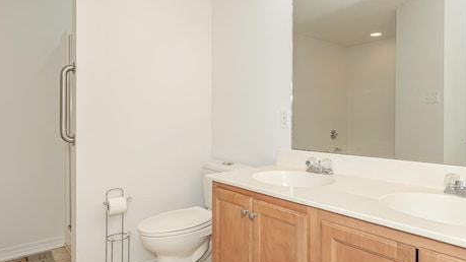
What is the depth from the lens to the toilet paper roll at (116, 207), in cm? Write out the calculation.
Edges: (107, 206), (127, 206)
True size across the view ≈ 13.4 cm
Size in pixels = 127 − 107 = 20 px
Focal length ≈ 300 px
Depth = focal length × true size / size in pixels = 300 × 13.4 / 20 = 201.0 cm
